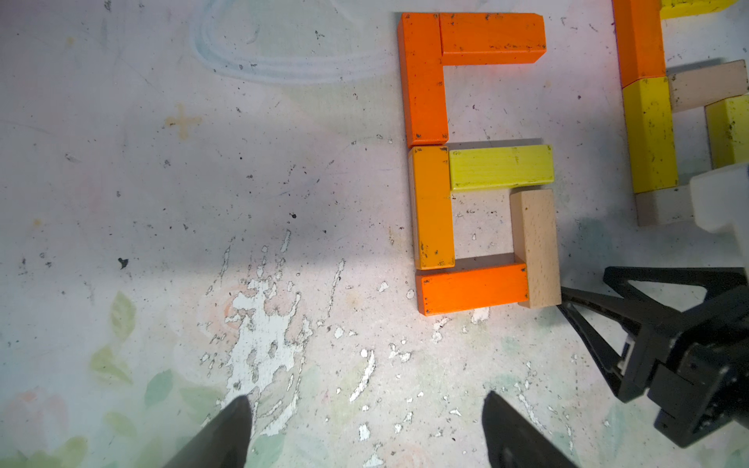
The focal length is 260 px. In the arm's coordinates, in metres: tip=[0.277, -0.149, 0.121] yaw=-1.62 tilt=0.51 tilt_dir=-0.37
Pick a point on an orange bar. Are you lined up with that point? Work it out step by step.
Orange bar: at (482, 38)
Where the gripper would land: (341, 321)
Error right in the picture ≈ 0.105 m
Error up in the picture ≈ 0.203 m
Picture right, in the arm's axes = (cos(yaw), sin(yaw)) = (cos(-1.62), sin(-1.62)) = (-0.049, -0.999)
Picture up, in the arm's axes = (-sin(yaw), cos(yaw)) = (0.999, -0.049)
Move = error right × picture right + error up × picture up = 0.105 × (-0.049, -0.999) + 0.203 × (0.999, -0.049) = (0.198, -0.115) m
Target = tip + move = (0.277, -0.149) + (0.198, -0.115) = (0.475, -0.264) m
Distance to move = √(0.198² + (-0.115)²) = 0.229 m
Lined up (within 0.02 m)? 0.229 ≥ 0.02, so no
